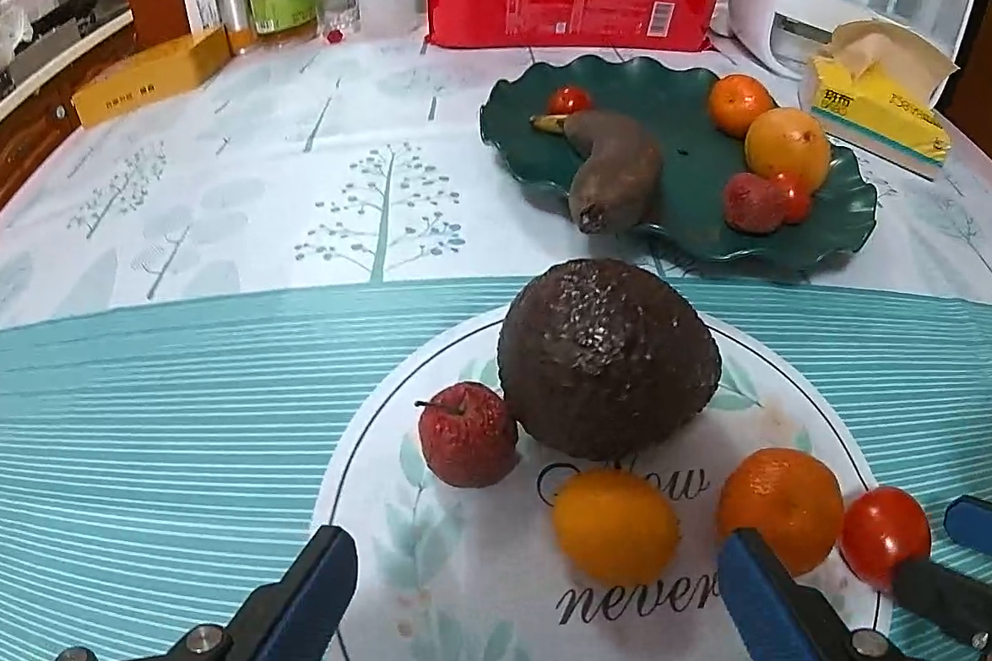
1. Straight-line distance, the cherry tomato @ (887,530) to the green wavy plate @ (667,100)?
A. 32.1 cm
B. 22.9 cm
A
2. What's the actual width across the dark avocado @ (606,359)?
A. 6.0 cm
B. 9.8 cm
A
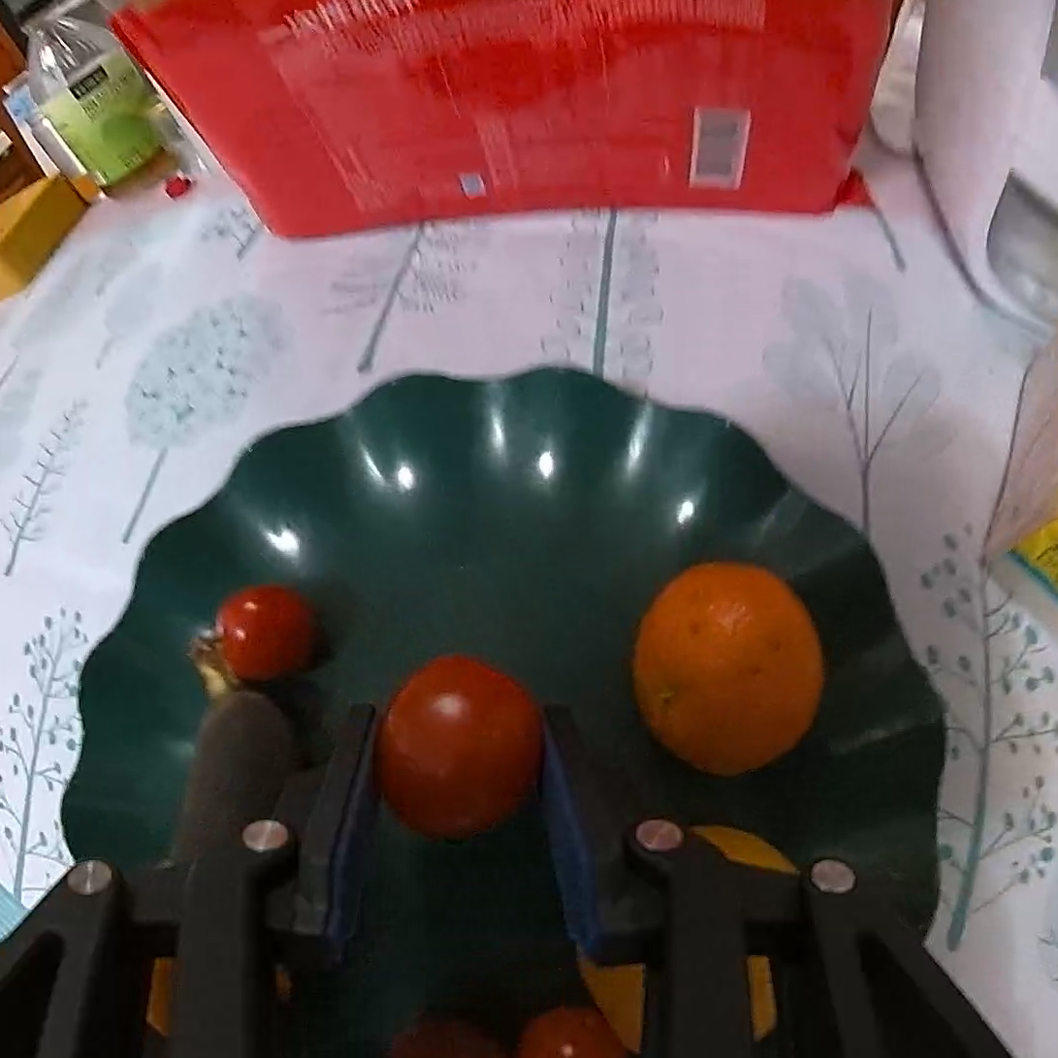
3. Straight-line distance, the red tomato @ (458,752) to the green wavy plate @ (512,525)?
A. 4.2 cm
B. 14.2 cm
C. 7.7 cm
C
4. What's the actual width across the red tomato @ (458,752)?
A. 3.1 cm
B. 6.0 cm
A
